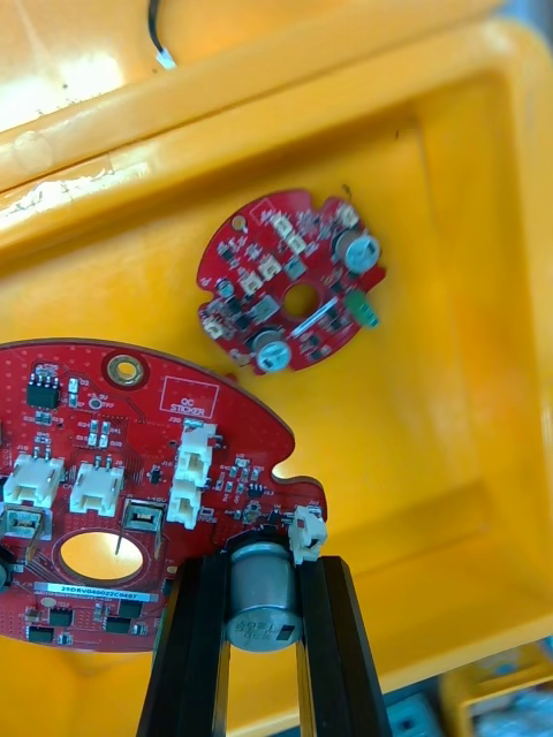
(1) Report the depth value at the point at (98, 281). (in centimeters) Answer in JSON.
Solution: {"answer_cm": 21.6}
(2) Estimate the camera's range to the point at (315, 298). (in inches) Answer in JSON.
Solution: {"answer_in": 9.0}
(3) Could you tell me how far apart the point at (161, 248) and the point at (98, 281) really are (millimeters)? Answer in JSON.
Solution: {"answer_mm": 35}
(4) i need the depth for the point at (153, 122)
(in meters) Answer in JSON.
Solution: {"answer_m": 0.140}
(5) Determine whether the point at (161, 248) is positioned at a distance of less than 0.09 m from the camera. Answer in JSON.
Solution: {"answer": false}
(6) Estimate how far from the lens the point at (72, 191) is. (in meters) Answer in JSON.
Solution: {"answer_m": 0.144}
